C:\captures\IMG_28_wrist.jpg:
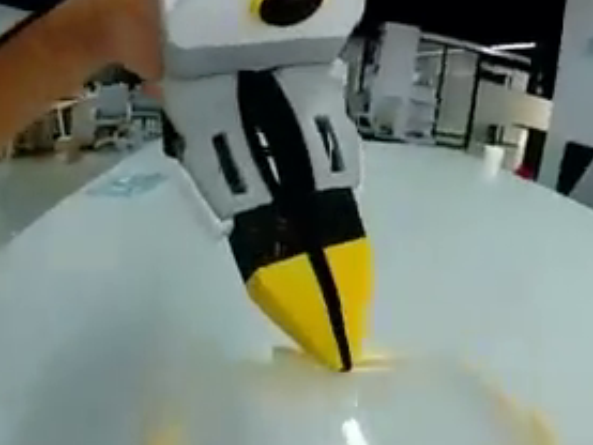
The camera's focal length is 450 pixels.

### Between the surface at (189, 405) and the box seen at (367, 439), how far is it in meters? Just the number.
0.113

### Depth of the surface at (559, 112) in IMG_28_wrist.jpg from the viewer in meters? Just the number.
2.946

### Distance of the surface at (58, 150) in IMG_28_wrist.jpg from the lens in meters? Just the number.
5.324

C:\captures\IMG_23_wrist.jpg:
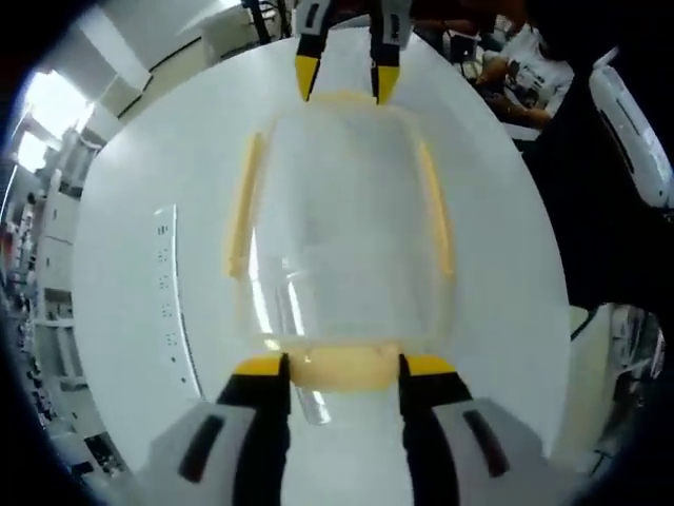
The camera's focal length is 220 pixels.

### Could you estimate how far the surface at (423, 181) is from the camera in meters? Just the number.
0.258

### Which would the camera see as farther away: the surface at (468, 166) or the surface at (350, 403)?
surface at (468, 166)

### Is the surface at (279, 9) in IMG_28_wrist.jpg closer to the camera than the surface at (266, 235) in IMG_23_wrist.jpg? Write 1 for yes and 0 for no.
1

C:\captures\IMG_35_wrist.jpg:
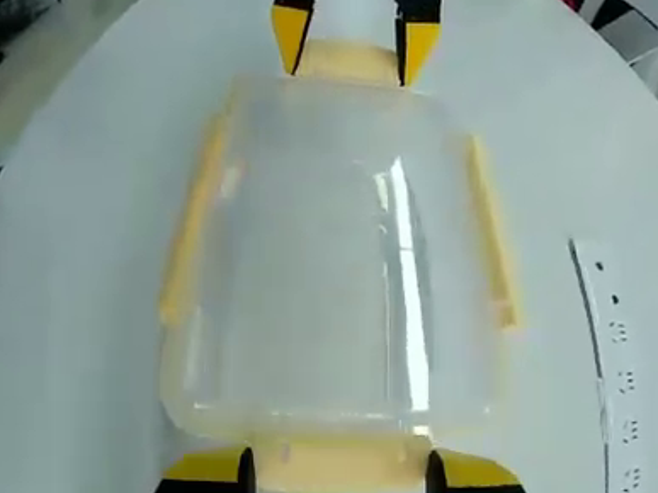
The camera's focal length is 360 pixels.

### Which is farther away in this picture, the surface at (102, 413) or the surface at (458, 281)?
surface at (458, 281)

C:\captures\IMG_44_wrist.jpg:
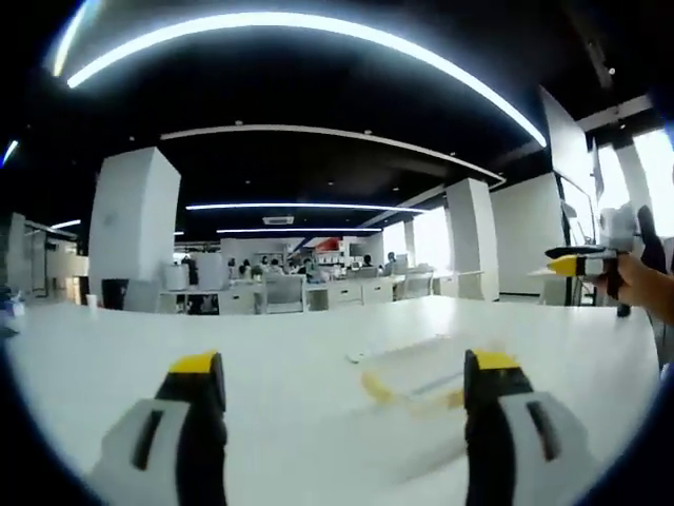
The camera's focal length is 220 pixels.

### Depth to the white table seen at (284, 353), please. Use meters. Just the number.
0.476

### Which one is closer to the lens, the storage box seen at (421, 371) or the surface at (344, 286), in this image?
storage box seen at (421, 371)

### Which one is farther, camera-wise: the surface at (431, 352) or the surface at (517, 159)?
surface at (517, 159)

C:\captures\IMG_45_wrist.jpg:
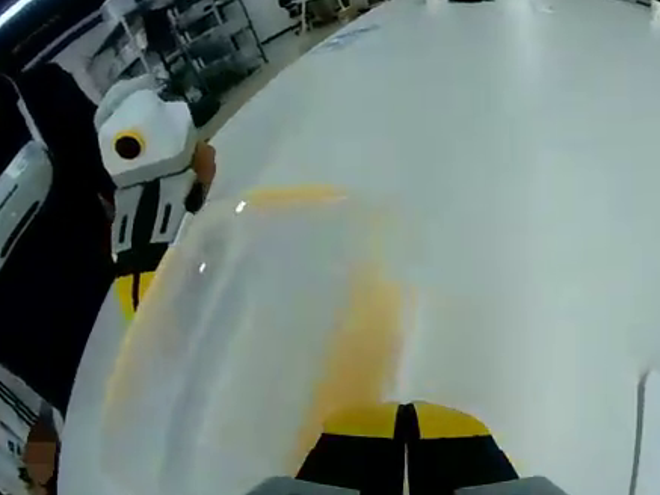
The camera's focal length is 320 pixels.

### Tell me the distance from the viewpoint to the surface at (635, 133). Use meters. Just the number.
0.198

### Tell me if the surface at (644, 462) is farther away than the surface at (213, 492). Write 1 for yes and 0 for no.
0

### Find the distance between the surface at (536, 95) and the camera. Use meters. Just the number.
0.285

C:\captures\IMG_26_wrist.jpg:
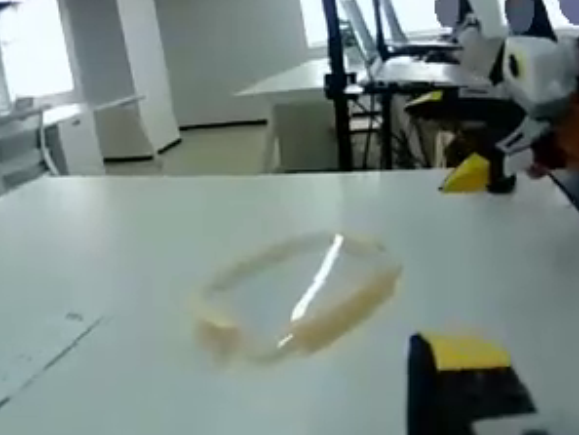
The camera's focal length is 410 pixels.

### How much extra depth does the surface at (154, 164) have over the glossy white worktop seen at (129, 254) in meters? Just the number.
3.227

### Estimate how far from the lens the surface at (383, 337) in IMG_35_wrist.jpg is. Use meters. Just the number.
0.214

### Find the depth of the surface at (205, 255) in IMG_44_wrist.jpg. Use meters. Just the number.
2.151

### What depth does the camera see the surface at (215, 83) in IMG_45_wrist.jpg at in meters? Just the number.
3.899

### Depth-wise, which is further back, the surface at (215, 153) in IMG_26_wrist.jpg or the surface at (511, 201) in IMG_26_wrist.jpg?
surface at (215, 153) in IMG_26_wrist.jpg

